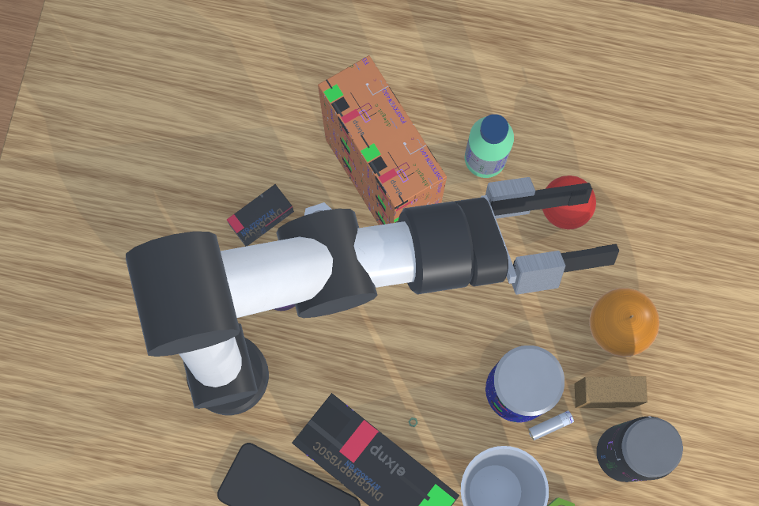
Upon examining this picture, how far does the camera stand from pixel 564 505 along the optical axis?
1326 millimetres

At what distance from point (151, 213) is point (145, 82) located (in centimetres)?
16.0

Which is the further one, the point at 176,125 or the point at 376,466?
the point at 176,125

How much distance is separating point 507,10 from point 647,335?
430 millimetres

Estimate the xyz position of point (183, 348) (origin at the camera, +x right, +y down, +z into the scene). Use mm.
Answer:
(-143, 69, 879)

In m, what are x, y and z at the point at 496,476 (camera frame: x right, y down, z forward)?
(0.130, 0.248, 1.345)

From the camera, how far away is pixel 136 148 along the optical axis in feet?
4.677

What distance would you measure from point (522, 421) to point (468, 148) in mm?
311

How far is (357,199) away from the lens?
4.636ft

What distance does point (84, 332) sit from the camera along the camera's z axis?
138.1 centimetres

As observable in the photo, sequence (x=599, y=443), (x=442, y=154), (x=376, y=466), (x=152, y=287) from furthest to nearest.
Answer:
(x=442, y=154), (x=599, y=443), (x=376, y=466), (x=152, y=287)

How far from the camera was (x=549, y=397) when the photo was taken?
4.124ft

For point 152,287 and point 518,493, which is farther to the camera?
point 518,493

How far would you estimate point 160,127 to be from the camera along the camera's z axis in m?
1.431

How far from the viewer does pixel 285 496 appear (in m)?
1.336

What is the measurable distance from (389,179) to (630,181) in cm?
34.8

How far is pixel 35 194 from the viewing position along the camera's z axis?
141.4 centimetres
